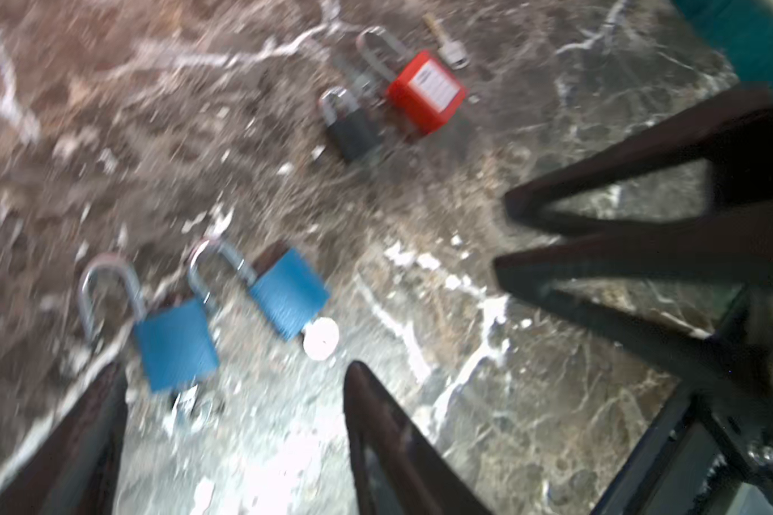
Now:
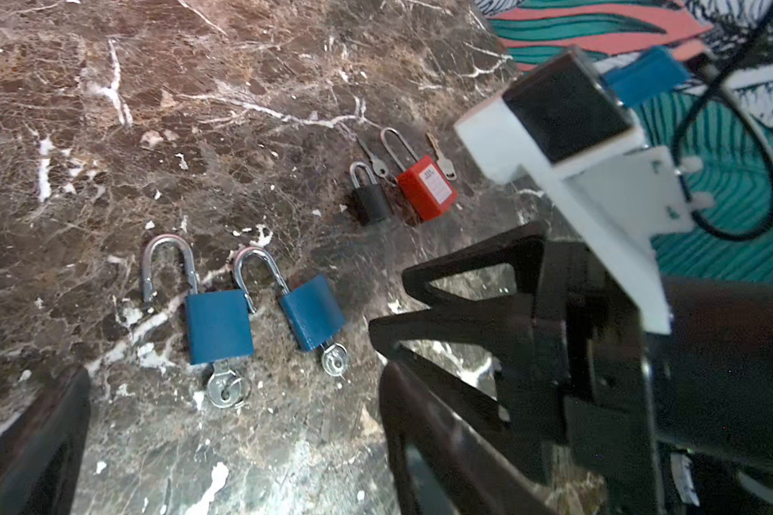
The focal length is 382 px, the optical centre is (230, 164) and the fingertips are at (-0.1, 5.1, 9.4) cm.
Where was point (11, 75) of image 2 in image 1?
out of view
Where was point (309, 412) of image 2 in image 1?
[298, 401]
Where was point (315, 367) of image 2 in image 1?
[300, 352]
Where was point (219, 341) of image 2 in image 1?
[176, 365]
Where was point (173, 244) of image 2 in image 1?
[110, 268]
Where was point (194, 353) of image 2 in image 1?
[152, 382]
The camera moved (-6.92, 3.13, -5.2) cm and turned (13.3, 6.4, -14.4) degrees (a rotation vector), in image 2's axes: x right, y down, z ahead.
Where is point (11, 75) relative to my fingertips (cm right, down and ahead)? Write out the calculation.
Match in image 1: out of view, so can't triangulate
Depth ≈ 24.5 cm
Right of the camera ≈ -14.1 cm
Down from the camera ≈ -5.3 cm
From the fingertips = (right, down, depth) - fingertips = (-14.1, -5.3, 24.5) - (-0.1, 5.1, 9.4) = (-14.0, -10.4, 15.1) cm
Between the fingers? no
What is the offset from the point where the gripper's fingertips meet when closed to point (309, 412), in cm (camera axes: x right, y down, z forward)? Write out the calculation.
Match in image 1: (298, 401)
Lens distortion: small
Corrected for the turn = (298, 401) rotated by (-13.3, -6.4, 14.4) degrees = (179, 551)
Shift in y = 551 - 412 = 139 px
Pixels from centre = 551 - 164 = 387 px
Depth = (focal length * move down - pixels from centre * move ahead) / shift = (382 * 3.13 - 387 * (-5.2)) / 139 = (1195.66 - (-2012.4)) / 139 = 3208.06 / 139 = 23.1 cm
Right of the camera ≈ 4.8 cm
Down from the camera ≈ 14.0 cm
From the fingertips = (right, down, depth) - fingertips = (4.8, 14.0, 23.1) - (-0.1, 5.1, 9.4) = (4.9, 8.9, 13.7) cm
Between the fingers? no
